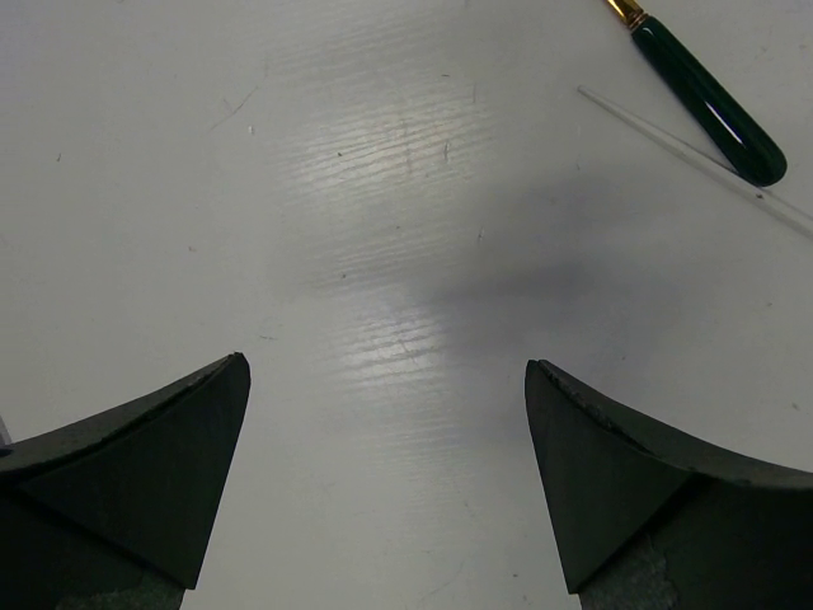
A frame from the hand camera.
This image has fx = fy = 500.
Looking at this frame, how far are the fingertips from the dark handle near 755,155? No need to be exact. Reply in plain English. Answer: The dark handle near 755,155 sits 17 centimeters from the gripper's fingertips.
